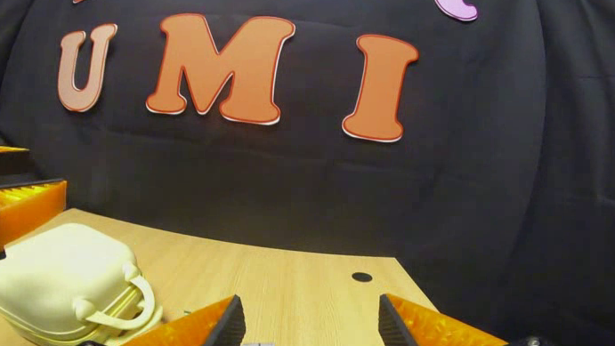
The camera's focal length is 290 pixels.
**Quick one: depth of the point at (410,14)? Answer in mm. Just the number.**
601

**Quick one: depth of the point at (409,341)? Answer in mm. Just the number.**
92

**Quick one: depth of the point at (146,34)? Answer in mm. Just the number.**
598

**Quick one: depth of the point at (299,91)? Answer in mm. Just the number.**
655

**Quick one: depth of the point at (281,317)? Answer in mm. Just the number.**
472

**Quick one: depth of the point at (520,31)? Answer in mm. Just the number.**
561

